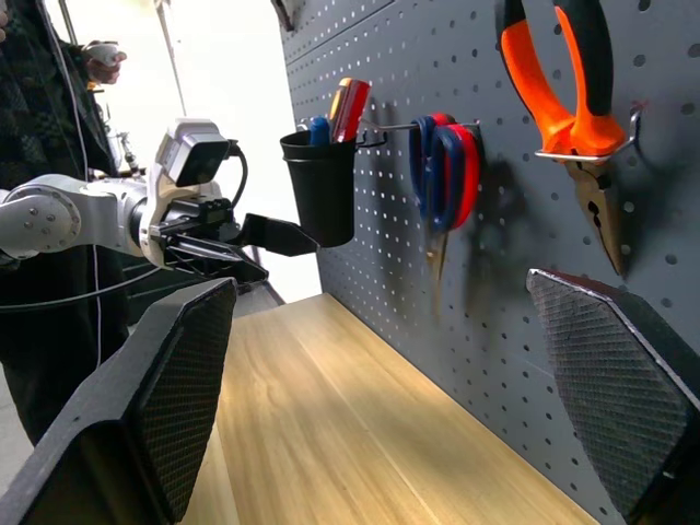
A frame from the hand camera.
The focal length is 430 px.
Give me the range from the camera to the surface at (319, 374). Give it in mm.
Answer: 540
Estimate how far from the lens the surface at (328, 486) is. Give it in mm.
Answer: 371
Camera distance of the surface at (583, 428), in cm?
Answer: 8.3
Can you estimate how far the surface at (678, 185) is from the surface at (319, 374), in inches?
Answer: 16.7
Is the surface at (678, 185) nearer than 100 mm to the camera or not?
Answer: No.
